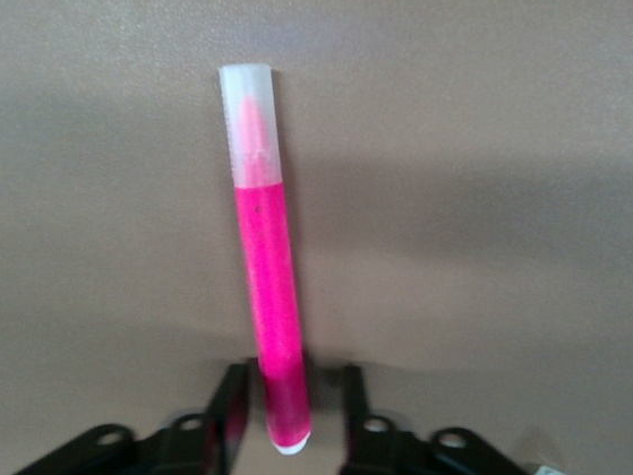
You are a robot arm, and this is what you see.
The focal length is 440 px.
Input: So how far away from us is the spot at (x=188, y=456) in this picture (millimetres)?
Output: 104 mm
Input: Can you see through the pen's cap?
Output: Yes, it's translucent
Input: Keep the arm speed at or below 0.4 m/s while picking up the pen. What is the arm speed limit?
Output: 0.4 m/s
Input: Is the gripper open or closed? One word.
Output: Open
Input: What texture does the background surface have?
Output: Fine, grainy texture
